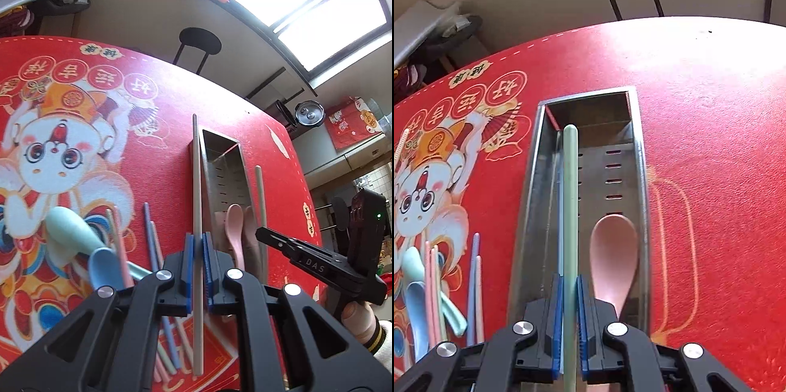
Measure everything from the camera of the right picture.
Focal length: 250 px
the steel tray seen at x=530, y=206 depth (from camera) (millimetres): 189
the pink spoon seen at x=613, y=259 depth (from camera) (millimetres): 178
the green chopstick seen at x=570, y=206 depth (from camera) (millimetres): 126
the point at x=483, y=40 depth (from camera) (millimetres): 965
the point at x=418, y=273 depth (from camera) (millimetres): 214
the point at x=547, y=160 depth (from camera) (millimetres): 226
